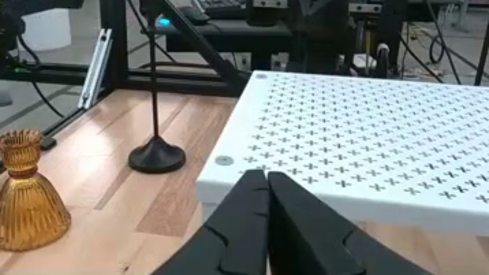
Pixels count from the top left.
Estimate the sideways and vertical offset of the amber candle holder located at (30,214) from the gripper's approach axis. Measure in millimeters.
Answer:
left: 175 mm, down: 155 mm
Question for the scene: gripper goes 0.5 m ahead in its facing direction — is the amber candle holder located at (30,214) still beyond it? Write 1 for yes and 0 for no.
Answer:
0
